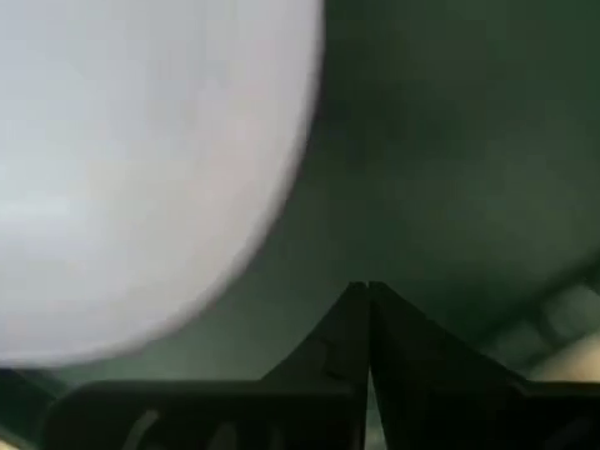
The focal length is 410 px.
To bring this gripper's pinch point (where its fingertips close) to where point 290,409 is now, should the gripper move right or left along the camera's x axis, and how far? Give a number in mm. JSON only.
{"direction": "left", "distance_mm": 19}

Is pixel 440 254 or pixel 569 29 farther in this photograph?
pixel 440 254

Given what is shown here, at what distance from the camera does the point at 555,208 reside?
6.03 inches

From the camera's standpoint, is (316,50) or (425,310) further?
(425,310)

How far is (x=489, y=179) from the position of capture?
0.497ft

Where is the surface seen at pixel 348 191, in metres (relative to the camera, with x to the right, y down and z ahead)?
(0.019, -0.013, 0.160)

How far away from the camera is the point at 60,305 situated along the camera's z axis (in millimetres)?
163

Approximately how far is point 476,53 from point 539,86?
1.01 inches

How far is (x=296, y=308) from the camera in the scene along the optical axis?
186mm

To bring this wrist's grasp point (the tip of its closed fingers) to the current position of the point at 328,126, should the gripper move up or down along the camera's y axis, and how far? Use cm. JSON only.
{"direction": "up", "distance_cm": 5.5}

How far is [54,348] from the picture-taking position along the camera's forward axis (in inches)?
6.26

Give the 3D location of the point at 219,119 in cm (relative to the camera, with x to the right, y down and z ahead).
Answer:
(-2.8, -3.7, 14.6)

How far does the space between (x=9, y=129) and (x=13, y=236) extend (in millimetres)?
42

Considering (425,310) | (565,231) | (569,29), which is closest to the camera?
(569,29)

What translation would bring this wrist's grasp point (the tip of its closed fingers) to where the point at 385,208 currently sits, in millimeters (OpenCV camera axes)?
(16, -26, 53)

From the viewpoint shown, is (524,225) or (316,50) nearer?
(316,50)

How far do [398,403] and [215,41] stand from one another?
4.81 inches

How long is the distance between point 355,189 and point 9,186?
0.135 meters

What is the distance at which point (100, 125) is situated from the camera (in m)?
0.153

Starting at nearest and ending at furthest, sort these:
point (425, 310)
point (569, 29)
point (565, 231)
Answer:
1. point (569, 29)
2. point (565, 231)
3. point (425, 310)

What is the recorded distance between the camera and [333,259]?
0.173 metres

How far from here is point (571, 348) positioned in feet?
0.539

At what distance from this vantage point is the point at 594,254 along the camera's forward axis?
0.157 metres

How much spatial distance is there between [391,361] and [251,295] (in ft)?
0.381

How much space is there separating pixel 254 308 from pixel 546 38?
0.156 metres

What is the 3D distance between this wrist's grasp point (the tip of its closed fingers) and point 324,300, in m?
0.077

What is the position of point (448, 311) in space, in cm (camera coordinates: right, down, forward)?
(6.7, 3.9, 17.9)
